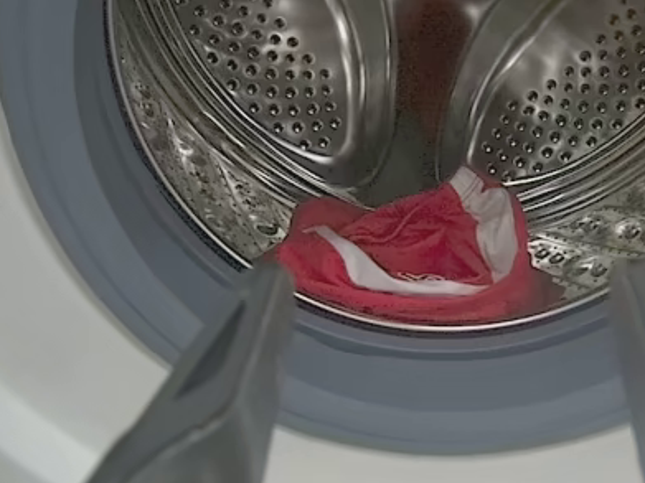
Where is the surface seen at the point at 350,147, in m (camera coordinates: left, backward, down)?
(-0.025, -0.739, -0.085)

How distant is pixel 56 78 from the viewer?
0.320 meters

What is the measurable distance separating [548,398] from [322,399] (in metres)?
0.106

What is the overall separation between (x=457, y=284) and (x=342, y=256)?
2.79 inches

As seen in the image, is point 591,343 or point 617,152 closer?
point 591,343

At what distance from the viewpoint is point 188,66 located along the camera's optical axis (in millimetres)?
717

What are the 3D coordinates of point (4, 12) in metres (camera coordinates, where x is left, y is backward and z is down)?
(0.111, -0.308, -0.081)

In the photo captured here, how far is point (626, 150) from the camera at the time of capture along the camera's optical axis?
693 millimetres

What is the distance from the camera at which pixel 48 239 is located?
1.177 ft

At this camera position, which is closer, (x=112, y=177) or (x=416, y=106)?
(x=112, y=177)

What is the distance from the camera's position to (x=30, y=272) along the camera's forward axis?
1.206ft

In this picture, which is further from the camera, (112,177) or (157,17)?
(157,17)

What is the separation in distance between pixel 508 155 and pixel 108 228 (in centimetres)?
45.4

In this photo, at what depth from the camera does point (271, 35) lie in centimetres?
70.0

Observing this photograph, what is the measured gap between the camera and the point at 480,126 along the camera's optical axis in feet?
2.337

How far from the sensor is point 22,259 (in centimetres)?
36.4

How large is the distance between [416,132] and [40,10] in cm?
45.5

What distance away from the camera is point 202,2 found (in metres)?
0.695

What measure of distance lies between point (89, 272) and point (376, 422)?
0.471 feet

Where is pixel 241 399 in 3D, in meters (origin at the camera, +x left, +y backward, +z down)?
(0.008, -0.089, 0.017)

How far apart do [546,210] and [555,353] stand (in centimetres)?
32.5
